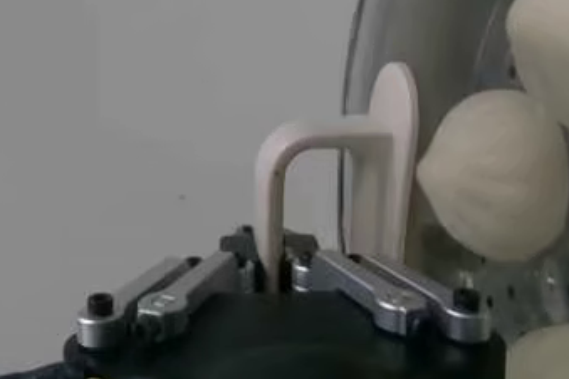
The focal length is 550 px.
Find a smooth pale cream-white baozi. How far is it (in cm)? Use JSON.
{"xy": [494, 170], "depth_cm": 23.1}
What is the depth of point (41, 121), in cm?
51.1
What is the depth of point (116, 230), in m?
0.53
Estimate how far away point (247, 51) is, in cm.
51.2
